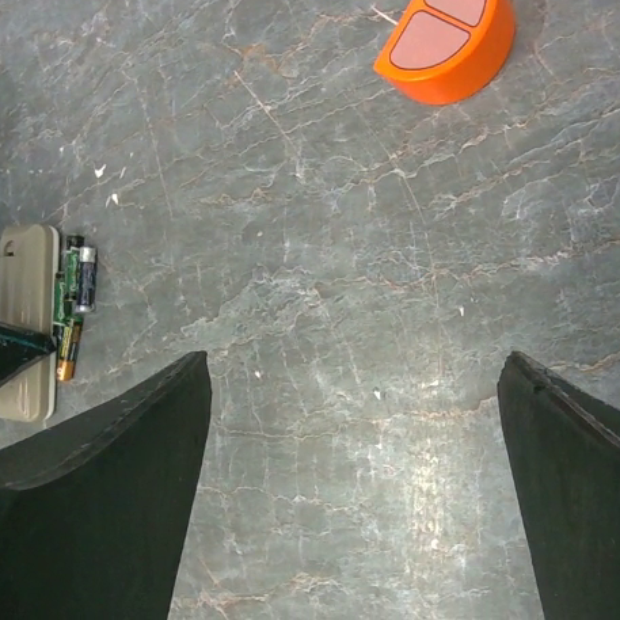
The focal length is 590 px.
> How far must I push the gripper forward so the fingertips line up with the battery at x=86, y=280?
Approx. 16.7 cm
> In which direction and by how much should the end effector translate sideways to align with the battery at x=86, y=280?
Left 17.8 cm
